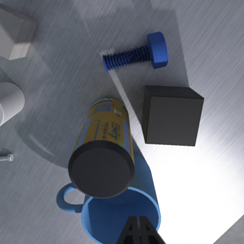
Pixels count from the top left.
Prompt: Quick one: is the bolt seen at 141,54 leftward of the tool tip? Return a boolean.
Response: false

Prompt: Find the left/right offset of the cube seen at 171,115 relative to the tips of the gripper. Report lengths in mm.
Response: 47 millimeters right

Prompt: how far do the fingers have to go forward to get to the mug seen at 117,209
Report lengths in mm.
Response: 189 millimeters

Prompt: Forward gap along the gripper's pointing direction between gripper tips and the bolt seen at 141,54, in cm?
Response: 16.8 centimeters

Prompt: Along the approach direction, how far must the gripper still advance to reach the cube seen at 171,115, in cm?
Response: 14.1 centimeters

